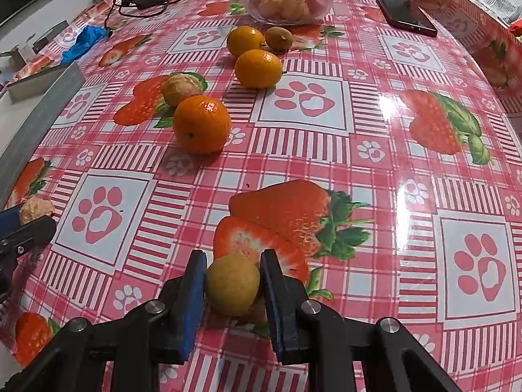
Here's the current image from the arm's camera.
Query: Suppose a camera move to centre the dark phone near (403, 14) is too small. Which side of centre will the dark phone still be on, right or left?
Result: Right
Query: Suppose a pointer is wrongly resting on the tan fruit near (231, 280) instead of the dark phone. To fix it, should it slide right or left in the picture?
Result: Right
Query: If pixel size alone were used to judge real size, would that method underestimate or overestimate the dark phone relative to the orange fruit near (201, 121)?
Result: Underestimate
